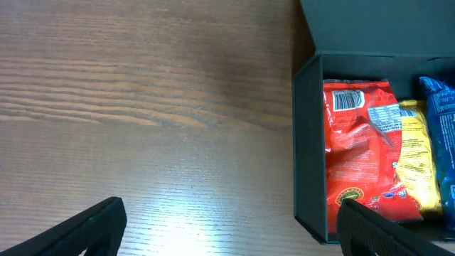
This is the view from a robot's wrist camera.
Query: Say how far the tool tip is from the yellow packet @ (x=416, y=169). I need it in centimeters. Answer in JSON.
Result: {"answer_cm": 25.9}
